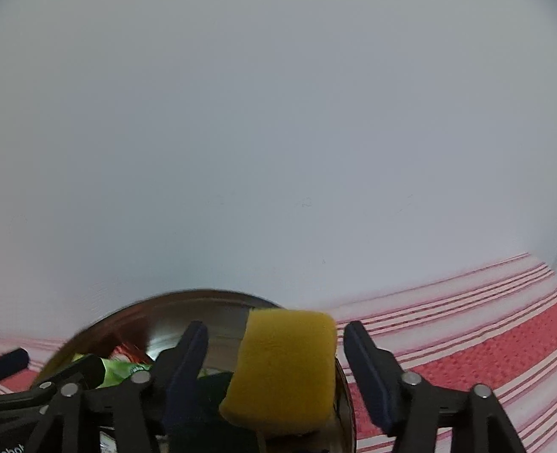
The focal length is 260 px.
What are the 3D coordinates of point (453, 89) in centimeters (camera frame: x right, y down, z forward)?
(17.6, -14.5, 19.6)

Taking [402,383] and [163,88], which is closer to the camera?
[402,383]

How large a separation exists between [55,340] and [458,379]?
1.853 ft

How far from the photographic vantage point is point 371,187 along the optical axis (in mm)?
237

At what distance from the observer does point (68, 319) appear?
0.966 ft

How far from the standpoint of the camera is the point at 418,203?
9.77 inches

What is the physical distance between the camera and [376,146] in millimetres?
221

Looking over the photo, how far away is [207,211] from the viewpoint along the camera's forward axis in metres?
0.24

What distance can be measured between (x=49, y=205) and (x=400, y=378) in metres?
0.35

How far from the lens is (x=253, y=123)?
0.21 meters

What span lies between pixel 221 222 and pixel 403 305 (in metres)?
0.21

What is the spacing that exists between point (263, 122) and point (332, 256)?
147mm

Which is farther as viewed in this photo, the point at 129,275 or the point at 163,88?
the point at 129,275

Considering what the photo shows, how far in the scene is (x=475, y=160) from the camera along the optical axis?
230 millimetres

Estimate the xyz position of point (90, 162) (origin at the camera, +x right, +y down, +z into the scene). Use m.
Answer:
(-0.184, -0.069, 0.207)

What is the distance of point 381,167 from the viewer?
230 millimetres

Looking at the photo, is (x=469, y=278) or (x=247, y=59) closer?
(x=247, y=59)

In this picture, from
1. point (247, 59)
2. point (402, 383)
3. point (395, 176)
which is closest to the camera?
point (402, 383)

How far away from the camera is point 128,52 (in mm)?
171

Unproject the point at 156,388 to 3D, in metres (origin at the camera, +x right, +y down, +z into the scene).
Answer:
(-0.039, 0.050, 0.065)

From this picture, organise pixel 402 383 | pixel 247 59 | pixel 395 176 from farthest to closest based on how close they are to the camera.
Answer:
pixel 395 176
pixel 247 59
pixel 402 383

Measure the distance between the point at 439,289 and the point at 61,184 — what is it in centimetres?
44.9

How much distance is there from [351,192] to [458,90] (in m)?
0.17
